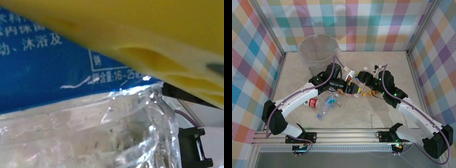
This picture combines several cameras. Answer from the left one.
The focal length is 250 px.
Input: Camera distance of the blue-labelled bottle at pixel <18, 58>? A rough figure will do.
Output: That's 0.06 meters.
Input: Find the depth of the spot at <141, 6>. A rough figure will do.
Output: It's 0.03 meters away.
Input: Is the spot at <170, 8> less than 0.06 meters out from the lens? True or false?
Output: True
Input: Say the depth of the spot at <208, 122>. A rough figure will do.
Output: Estimated at 0.74 meters.
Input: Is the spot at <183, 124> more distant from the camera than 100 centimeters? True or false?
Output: False
